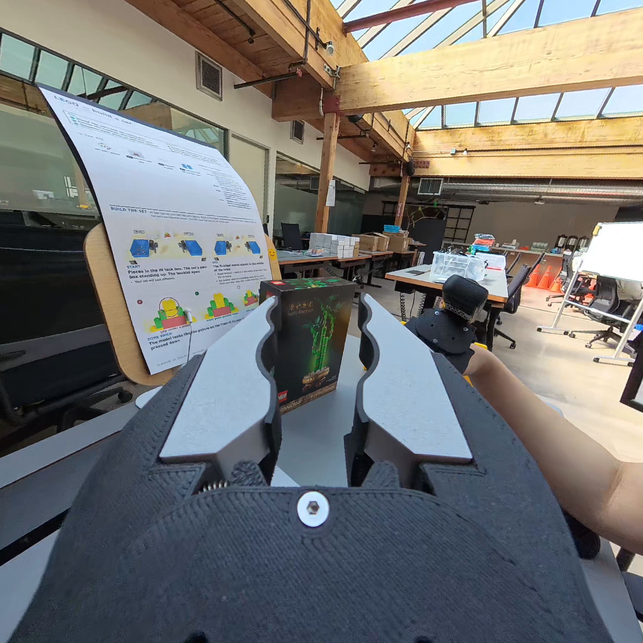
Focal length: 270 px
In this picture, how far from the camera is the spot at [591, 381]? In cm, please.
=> About 253.4cm from the camera.
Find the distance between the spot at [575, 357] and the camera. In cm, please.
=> I'd say 307.4cm.
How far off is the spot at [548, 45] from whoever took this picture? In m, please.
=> Looks like 3.042m.
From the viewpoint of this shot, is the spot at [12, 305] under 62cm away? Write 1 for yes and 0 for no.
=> 0
